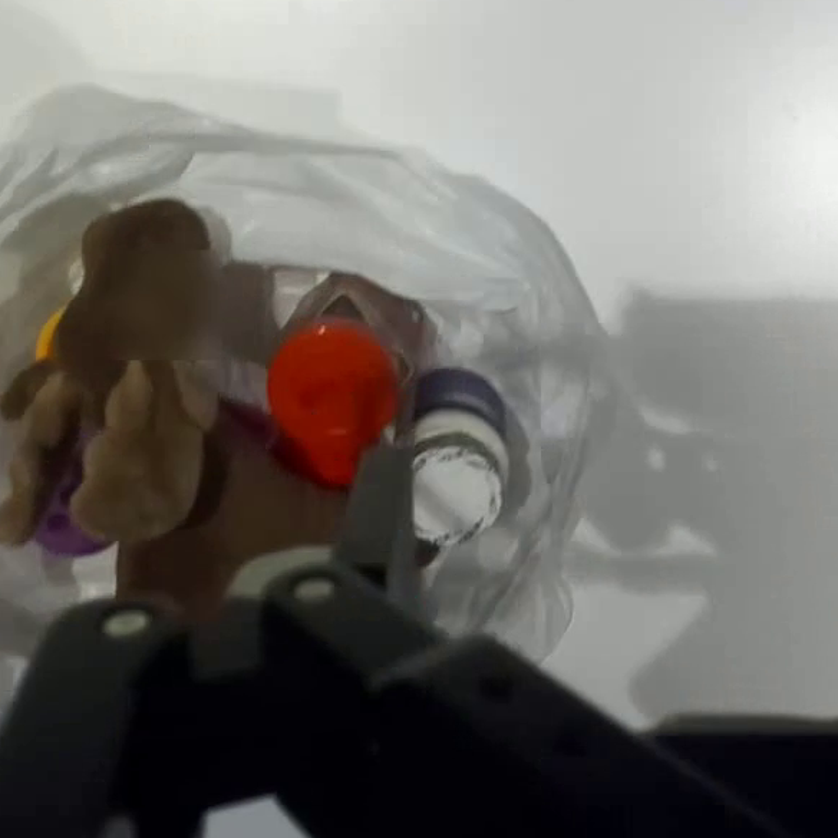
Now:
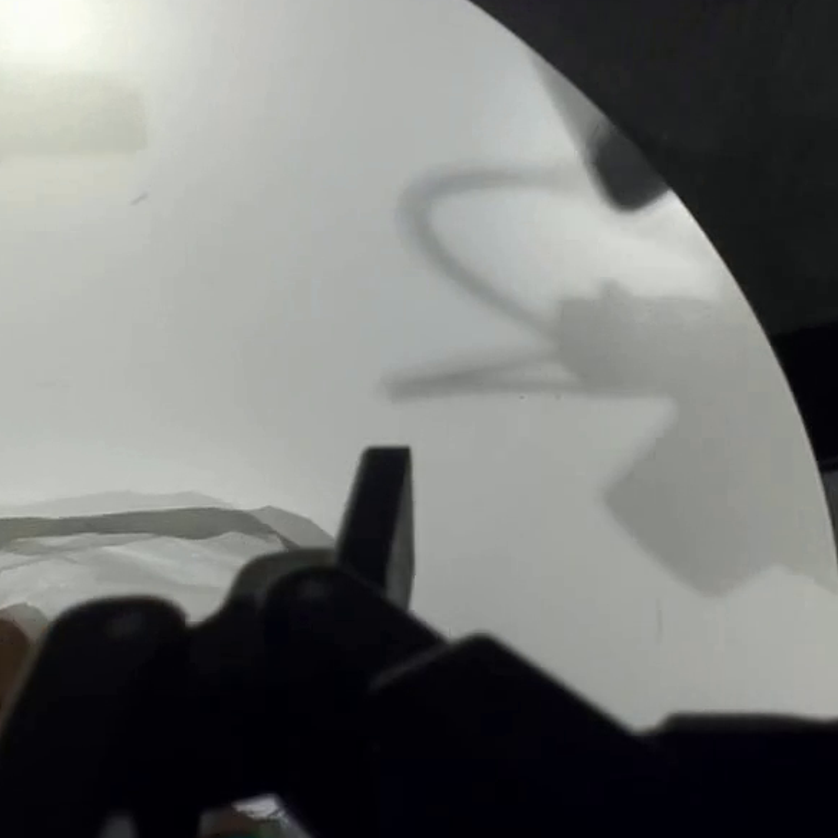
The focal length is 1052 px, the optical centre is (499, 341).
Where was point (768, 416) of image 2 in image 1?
out of view
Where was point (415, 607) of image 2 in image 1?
[639, 370]
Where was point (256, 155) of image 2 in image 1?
out of view
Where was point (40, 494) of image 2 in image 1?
[251, 101]
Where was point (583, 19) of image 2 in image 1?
out of view
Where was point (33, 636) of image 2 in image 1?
[212, 245]
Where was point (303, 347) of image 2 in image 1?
out of view
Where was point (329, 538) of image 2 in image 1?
[563, 253]
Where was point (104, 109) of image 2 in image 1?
out of view
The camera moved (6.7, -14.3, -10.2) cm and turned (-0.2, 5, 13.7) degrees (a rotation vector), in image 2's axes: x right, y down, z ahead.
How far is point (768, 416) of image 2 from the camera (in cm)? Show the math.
In image 1: out of view, so can't triangulate
Estimated depth ≈ 57.5 cm
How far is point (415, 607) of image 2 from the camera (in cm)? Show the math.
In image 1: (639, 370)
Lens distortion: small
Without the rotation = (639, 370) rotated by (0.2, -5, -13.7) degrees = (550, 343)
Disparity in y = 343 − 607 = -264 px
Pixels from centre = 343 − 341 = 2 px
Depth = (focal length × move down − pixels from centre × move ahead) / disparity = (1052 × (-14.3) − 2 × (-10.2)) / (-264) = (-15043.6 − (-20.4)) / (-264) = -15023.2 / (-264) = 56.9 cm
